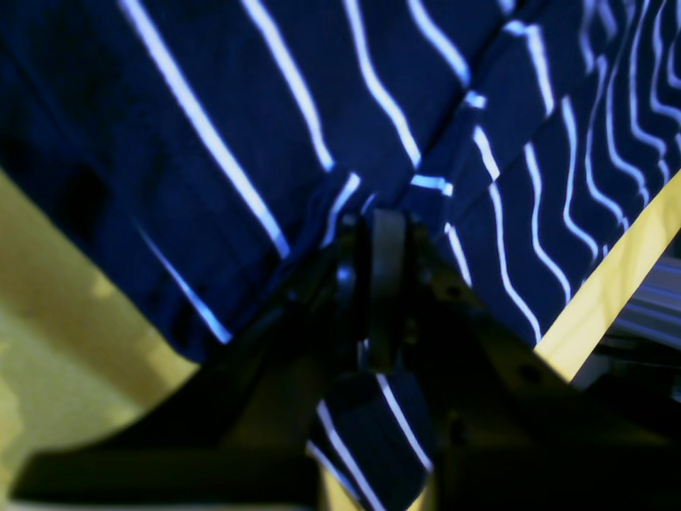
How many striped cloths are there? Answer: Just one.
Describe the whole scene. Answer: A wrinkled navy fabric with thin white stripes covers most of a pale yellow surface. A dark, out-of-focus gripper reaches in from the bottom of the view. Beyond the surface's edge on the right, the background is dark and hard to make out.
I'd like the distance from the camera to the shirt at (254, 106). Report lengths in inches. Roughly is fine. Answer: The depth is 4 inches.
Pixel (354, 154) and pixel (86, 132): which is further from the camera? Answer: Pixel (354, 154), I'd say.
Estimate depth: pixel (57, 431). Report lengths in inches. Roughly is fine. Answer: About 4 inches from the camera.
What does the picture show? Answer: A dark navy cloth with white stripes lies crumpled on a yellowish surface, with a dark, blurry gripper in front of it.
